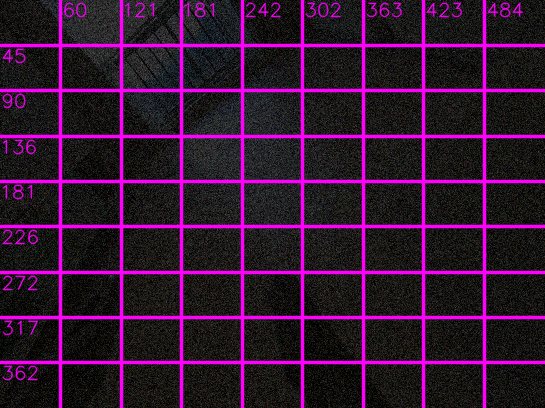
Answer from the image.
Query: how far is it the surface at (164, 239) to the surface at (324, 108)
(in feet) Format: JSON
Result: {"answer_ft": 3.0}
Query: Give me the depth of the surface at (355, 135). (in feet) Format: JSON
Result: {"answer_ft": 4.5}
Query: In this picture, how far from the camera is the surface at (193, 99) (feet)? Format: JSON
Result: {"answer_ft": 11.7}
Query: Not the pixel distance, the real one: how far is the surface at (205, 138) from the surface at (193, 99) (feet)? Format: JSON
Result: {"answer_ft": 3.4}
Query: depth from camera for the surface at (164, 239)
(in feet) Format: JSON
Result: {"answer_ft": 5.6}
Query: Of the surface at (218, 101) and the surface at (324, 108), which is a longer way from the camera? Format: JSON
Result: {"answer": "surface at (218, 101)"}
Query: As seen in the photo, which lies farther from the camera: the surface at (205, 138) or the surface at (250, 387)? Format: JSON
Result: {"answer": "surface at (205, 138)"}
